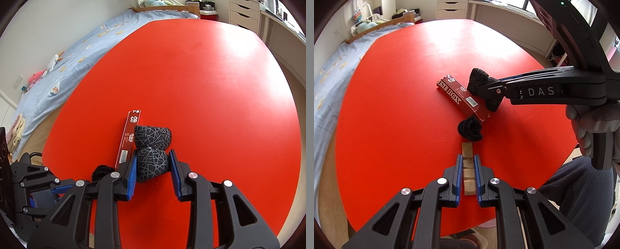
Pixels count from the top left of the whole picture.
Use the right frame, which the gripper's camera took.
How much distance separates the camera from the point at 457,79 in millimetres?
186

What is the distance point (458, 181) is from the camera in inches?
3.21

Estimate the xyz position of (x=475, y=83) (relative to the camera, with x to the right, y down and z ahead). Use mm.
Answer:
(9, -62, 149)

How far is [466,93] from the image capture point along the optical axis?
0.505 feet

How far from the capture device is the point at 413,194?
2.58 inches

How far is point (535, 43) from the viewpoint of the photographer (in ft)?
4.269

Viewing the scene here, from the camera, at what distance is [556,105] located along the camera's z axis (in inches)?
7.57

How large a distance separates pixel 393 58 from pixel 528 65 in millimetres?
347

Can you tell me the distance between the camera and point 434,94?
0.543 ft

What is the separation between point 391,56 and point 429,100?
21.6cm

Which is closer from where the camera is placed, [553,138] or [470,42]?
[553,138]

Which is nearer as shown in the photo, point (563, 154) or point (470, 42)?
point (563, 154)

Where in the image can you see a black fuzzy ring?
(470, 129)

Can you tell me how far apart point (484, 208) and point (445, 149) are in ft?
0.268

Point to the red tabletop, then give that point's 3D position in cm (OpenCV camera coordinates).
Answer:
[409,76], at (-10.7, -9.6, 18.0)

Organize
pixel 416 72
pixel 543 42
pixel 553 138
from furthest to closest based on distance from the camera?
pixel 543 42
pixel 416 72
pixel 553 138

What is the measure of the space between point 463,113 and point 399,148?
3.74 inches

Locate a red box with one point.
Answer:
(459, 96)

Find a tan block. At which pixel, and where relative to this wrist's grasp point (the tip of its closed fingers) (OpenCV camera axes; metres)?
[468, 171], offset (0.000, 0.009, -0.010)

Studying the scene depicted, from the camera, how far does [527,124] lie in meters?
0.160

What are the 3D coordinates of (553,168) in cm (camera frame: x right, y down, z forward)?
(12.5, 5.7, 13.4)
